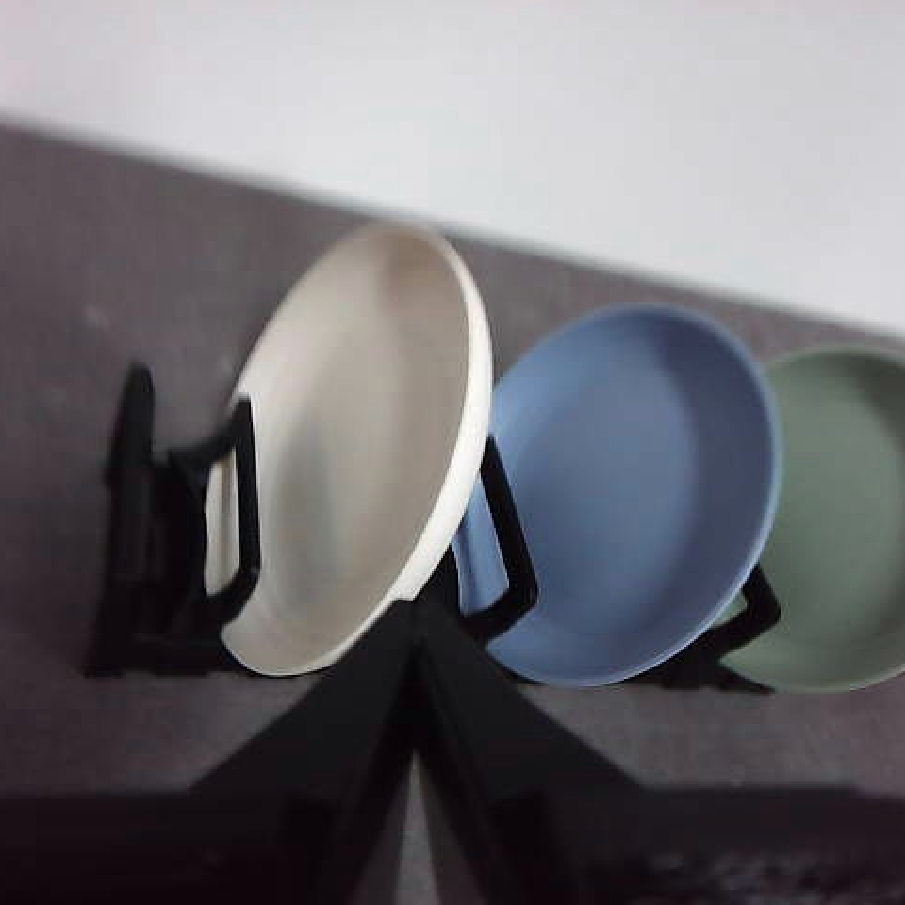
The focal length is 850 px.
The approach depth from the fingertips to the pale green plate at (x=881, y=547) is about 31.9 centimeters.
To line up with the pale green plate at (x=881, y=547), the gripper must shift right.
